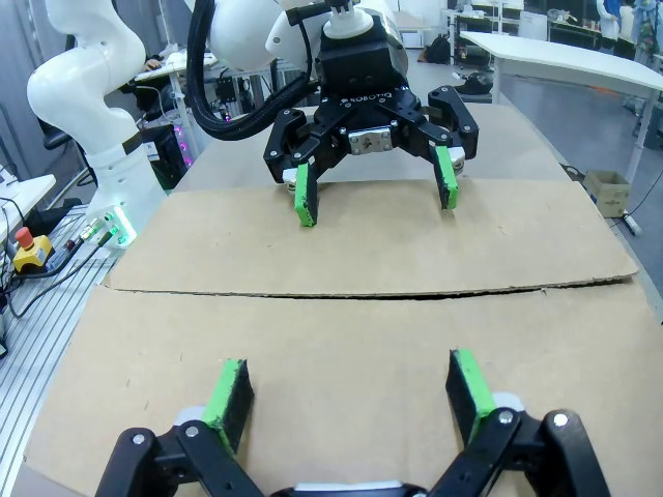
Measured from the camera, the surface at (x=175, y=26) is 3707 mm away.
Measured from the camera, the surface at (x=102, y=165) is 561 mm away.
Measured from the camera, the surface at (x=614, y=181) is 1641 mm away.
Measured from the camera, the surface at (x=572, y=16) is 4201 mm away.
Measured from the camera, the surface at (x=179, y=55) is 1971 mm away.
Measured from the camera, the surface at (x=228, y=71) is 1729 mm away.
